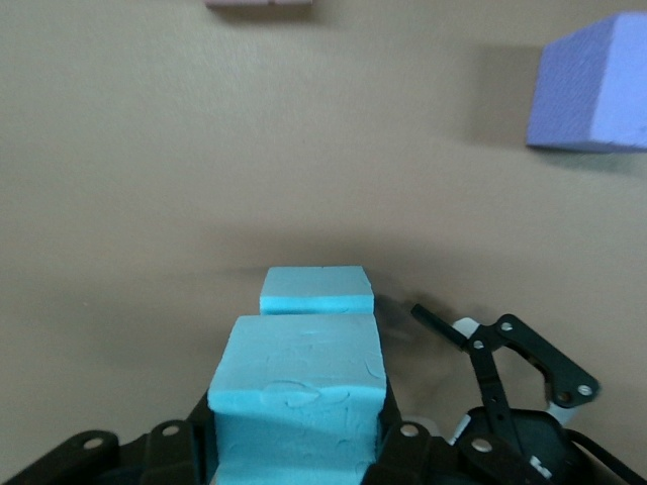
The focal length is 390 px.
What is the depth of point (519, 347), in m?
0.210
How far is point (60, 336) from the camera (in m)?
0.267
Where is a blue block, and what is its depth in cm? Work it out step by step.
Location: (299, 288)
Edges: (262, 290), (371, 289)
Span in the image = sqrt((371 - 262)^2 + (290 - 289)^2) = 109 px
Actual span: about 6.0 cm
Distance from the camera = focal length * actual span / span in the image = 390 * 6.0 / 109 = 21.5 cm
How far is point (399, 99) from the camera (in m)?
0.243
